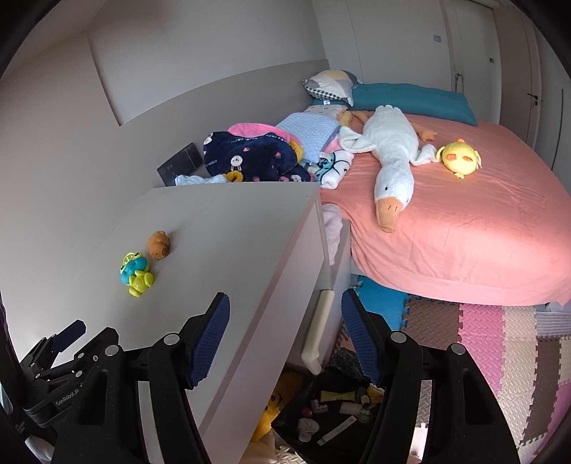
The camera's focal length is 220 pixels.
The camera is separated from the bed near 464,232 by 55.8 centimetres.
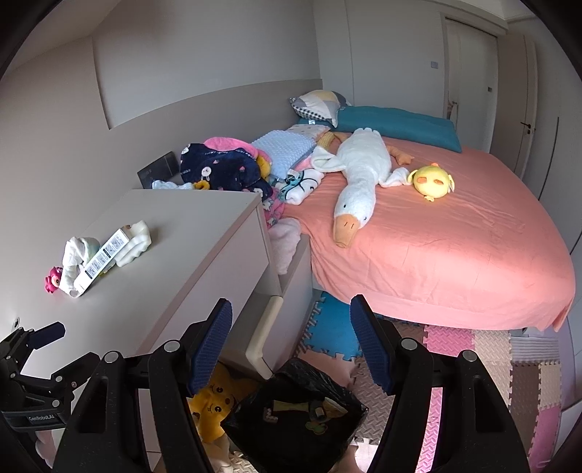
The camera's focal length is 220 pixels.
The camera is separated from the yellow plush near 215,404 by 63.5 centimetres.
